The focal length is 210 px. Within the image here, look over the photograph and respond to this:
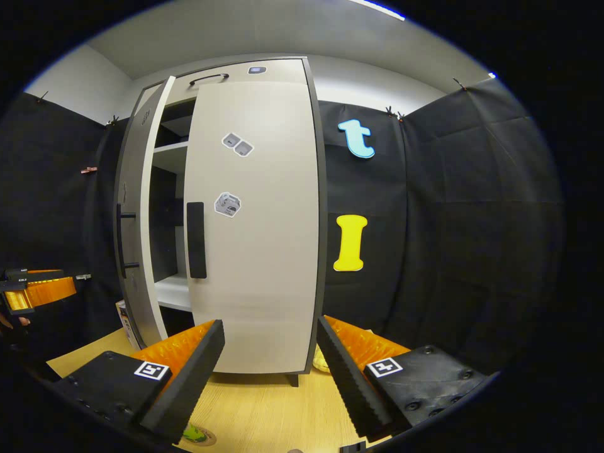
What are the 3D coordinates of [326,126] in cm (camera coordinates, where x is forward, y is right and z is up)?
(95.9, 15.2, 60.3)

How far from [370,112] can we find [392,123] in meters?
0.151

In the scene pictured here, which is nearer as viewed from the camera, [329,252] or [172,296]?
[172,296]

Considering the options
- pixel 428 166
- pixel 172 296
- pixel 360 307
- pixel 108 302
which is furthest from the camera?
pixel 360 307

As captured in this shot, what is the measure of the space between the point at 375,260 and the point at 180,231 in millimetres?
897

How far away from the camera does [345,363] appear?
0.079 m

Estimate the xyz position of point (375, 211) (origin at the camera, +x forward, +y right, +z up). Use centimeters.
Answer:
(96.2, 37.0, 8.4)

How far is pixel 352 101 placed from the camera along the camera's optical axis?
0.998m

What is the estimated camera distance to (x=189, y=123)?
538 millimetres

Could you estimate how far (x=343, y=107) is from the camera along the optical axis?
97.2cm

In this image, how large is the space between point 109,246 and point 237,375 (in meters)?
0.835

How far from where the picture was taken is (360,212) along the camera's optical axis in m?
0.958

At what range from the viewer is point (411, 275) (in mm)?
919

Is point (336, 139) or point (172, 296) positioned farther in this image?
point (336, 139)

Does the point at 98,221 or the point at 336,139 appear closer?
the point at 98,221

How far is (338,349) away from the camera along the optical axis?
9.5 cm

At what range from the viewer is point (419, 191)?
899mm

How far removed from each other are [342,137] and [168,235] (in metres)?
0.966

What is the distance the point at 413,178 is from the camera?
929mm

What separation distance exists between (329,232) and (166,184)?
0.733 m

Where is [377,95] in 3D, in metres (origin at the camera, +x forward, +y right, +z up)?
(1.010, 0.560, 0.975)

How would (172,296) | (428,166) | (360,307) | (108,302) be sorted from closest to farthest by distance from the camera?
(172,296) < (108,302) < (428,166) < (360,307)

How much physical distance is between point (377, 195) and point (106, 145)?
142.2cm
